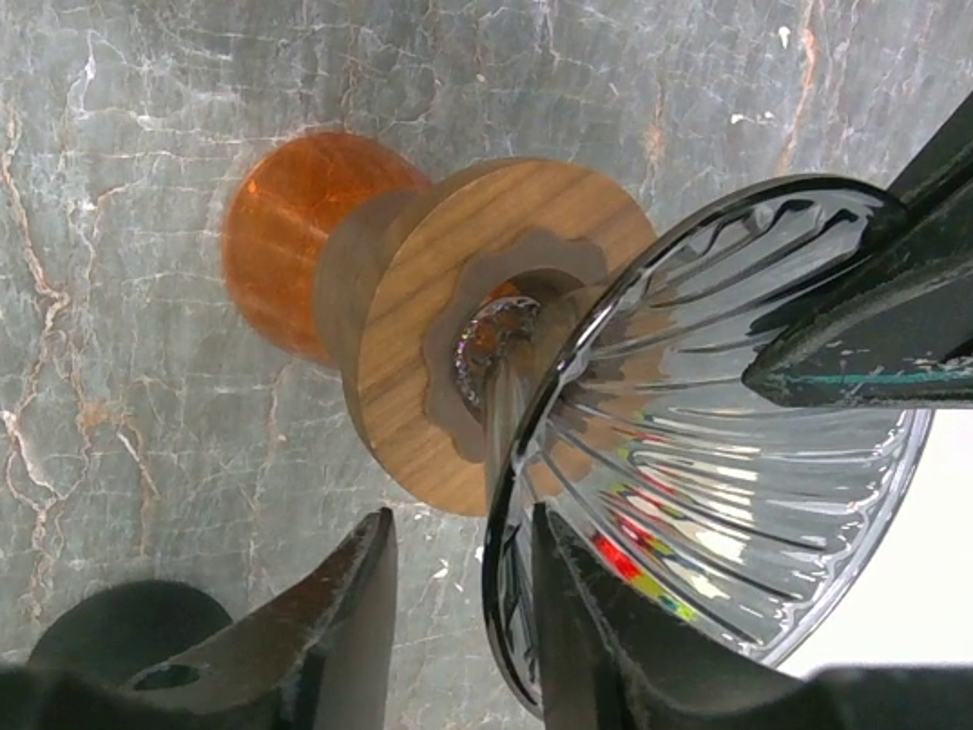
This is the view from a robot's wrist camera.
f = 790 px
how far is the dripper at (722, 435) away from the gripper tips
Measure in m.
=> About 0.068 m
